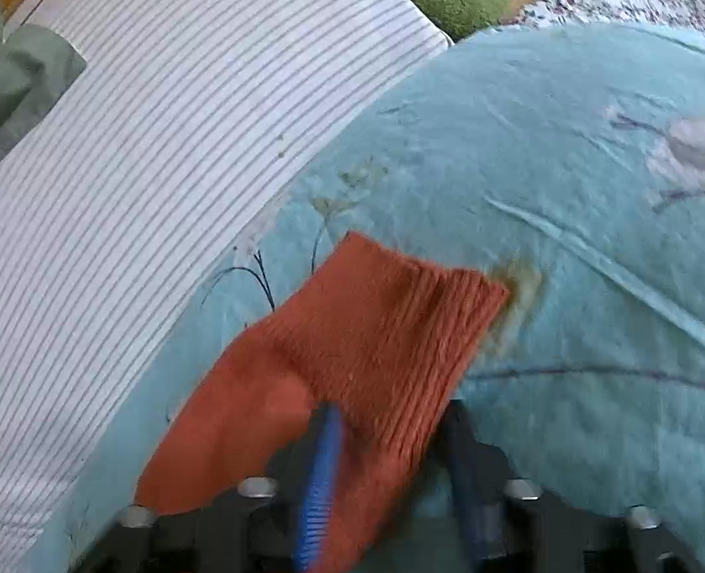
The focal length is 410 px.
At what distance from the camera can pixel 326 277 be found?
17.2cm

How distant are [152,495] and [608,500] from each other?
18.0 centimetres

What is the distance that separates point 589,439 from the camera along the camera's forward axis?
8.2 cm

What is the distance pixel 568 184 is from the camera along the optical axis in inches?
5.28

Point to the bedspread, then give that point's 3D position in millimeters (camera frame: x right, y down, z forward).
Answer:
(690, 269), at (95, -6, 85)

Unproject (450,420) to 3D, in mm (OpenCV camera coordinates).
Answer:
(26, 35, 101)

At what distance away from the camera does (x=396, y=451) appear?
0.11m

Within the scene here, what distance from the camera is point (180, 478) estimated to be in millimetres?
148

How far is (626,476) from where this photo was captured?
70 mm

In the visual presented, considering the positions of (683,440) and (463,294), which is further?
(463,294)

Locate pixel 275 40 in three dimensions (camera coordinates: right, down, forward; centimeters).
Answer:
(-8.3, -24.9, 35.4)

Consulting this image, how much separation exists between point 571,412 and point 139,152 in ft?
1.34

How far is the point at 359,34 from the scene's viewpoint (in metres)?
0.37

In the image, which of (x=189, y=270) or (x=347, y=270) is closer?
(x=347, y=270)

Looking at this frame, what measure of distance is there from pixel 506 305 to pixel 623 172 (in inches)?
2.79

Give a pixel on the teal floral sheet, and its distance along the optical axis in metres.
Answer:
[623, 217], 0.111 metres

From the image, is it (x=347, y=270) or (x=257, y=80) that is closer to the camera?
(x=347, y=270)

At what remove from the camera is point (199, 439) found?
156 millimetres

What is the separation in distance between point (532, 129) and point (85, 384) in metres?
0.41
